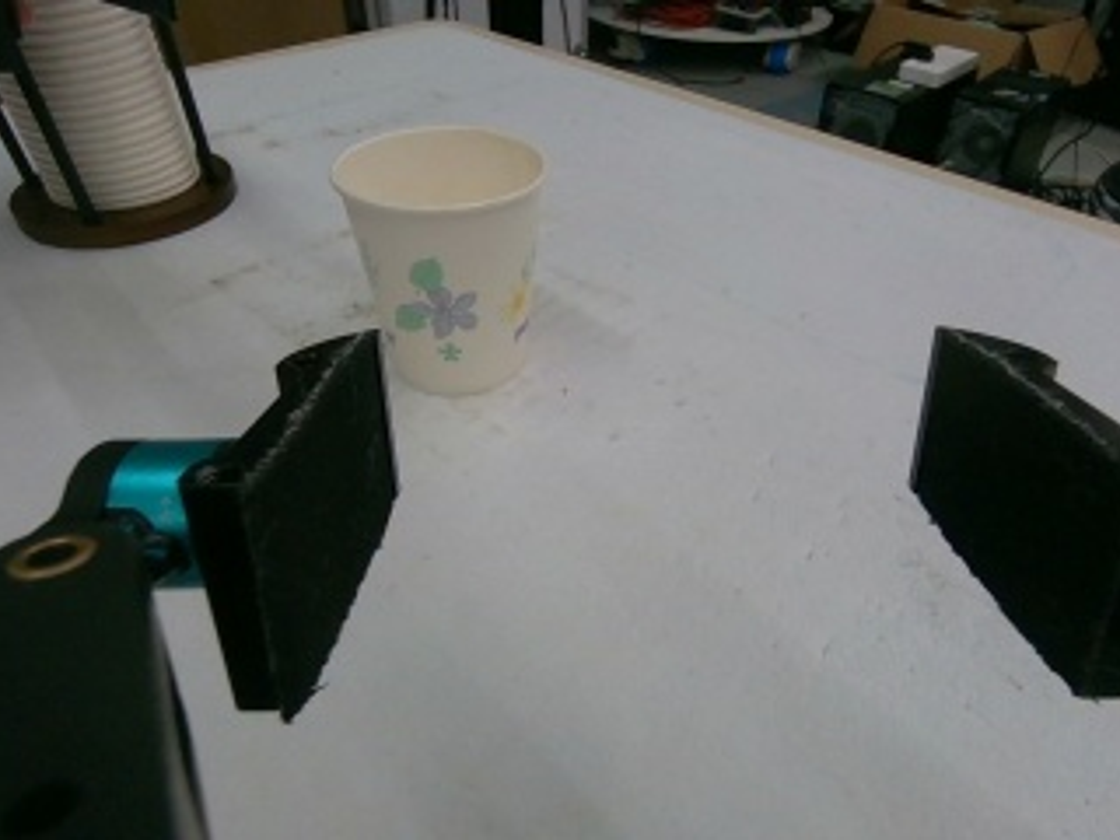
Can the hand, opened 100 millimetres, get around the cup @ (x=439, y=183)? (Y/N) Y
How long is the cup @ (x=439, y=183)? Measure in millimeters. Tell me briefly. I'd put the cup @ (x=439, y=183) at 99 millimetres.
